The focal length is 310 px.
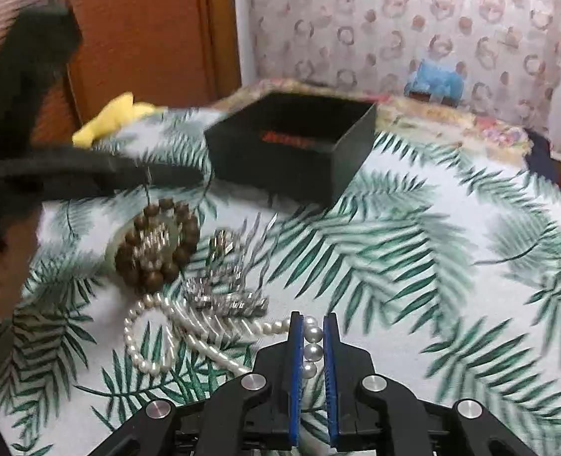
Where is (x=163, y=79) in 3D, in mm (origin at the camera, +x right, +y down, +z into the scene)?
(-505, -627, 1126)

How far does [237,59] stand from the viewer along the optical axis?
86.94 inches

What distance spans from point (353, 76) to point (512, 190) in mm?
1980

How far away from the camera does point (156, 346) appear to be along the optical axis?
6.83 inches

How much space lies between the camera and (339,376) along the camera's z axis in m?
0.074

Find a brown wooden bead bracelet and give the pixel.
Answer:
(155, 246)

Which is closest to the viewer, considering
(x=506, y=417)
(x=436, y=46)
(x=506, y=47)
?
(x=506, y=417)

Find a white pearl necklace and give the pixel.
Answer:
(175, 328)

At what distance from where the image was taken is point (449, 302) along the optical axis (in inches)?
6.77

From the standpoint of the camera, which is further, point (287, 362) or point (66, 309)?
point (66, 309)

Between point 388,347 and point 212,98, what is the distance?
1506 mm

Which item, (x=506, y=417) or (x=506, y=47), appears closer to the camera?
(x=506, y=417)

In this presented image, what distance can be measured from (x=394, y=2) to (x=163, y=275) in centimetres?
209.0

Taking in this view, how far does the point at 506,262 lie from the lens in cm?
18.7

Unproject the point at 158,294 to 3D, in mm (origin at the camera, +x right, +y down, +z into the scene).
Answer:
(-87, 46, 202)

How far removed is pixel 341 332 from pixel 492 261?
5.16 inches

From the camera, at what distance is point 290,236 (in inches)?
9.21

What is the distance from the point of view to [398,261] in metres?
0.203

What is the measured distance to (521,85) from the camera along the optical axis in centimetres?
131.3

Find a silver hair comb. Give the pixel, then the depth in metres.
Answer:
(225, 290), 0.202 metres
